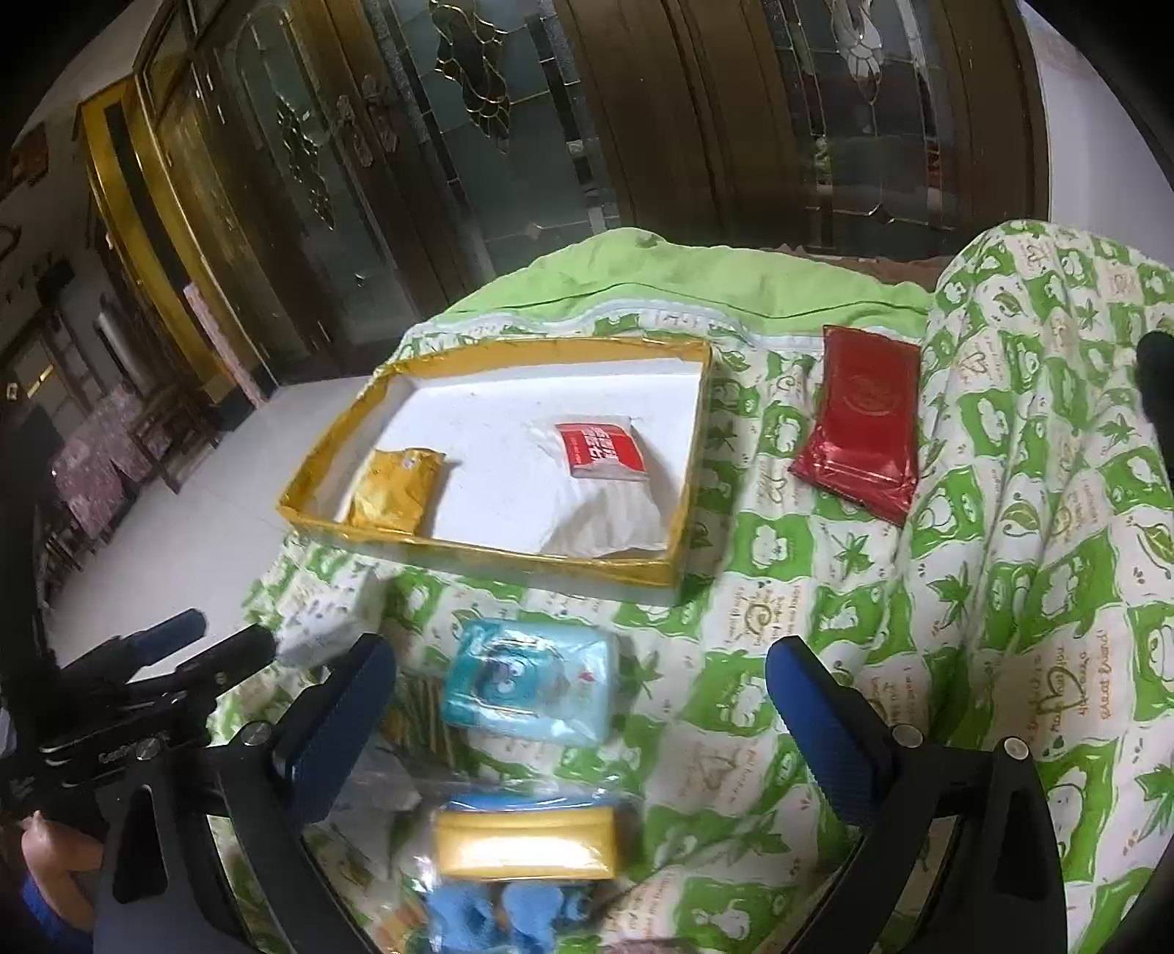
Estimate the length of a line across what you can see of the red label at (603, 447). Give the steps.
Physical size ≈ 4.0 cm
Endpoints: (565, 447), (637, 448)
Size in pixels = √((637 − 565)² + (448 − 447)²) = 72 px
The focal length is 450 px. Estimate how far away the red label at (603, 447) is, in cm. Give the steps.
Depth = focal length × physical size ÷ size in pixels = 450 × 4.0 ÷ 72 = 25.0 cm
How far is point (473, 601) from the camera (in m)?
0.241
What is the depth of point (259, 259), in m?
1.496
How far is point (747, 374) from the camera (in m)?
0.310
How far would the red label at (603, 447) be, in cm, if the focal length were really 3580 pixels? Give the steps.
Depth = focal length × physical size ÷ size in pixels = 3580 × 4.0 ÷ 72 = 198.9 cm
